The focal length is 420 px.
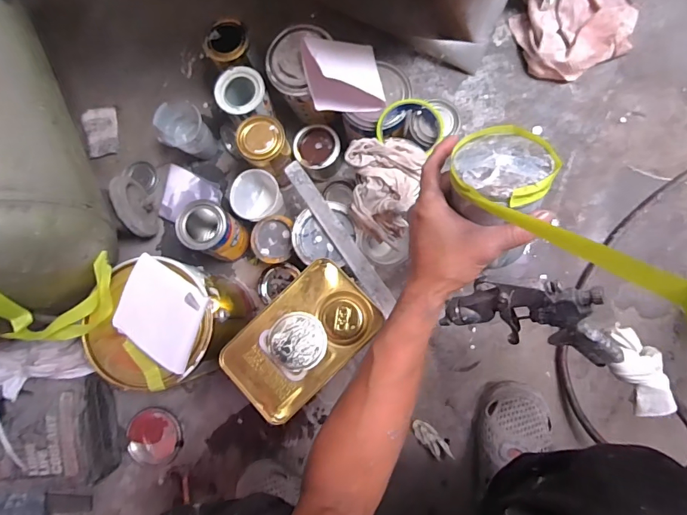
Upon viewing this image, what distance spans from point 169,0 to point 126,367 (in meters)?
0.75

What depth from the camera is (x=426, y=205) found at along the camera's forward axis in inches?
14.65

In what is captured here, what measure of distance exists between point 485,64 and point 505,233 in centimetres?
53.7

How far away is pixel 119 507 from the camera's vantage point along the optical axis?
724mm

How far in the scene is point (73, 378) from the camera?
2.215ft

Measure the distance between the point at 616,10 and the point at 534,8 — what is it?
15.1 centimetres

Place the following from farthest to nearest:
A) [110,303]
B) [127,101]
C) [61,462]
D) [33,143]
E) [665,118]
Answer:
[127,101] > [665,118] > [61,462] > [110,303] > [33,143]

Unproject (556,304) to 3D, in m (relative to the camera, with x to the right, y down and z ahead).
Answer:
(0.190, 0.042, 0.374)

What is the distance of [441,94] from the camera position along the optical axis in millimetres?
755

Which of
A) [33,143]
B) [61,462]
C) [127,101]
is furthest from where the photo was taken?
[127,101]

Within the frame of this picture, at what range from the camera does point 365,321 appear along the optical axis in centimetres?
45.5

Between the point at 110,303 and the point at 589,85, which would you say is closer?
the point at 110,303

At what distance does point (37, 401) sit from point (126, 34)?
703mm

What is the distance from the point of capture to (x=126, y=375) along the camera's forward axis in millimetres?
519

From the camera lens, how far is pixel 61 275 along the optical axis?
463mm

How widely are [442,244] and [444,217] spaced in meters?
0.02

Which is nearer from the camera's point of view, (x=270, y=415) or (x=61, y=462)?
(x=270, y=415)

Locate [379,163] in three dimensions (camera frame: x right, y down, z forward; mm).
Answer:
(48, -126, 567)

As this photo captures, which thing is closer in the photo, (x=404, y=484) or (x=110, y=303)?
(x=110, y=303)

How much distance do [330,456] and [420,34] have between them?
0.72 metres

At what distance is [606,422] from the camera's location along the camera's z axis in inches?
26.59

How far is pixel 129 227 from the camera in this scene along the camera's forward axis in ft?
2.21

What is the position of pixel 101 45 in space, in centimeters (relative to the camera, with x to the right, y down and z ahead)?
(-48.3, -42.3, 83.8)
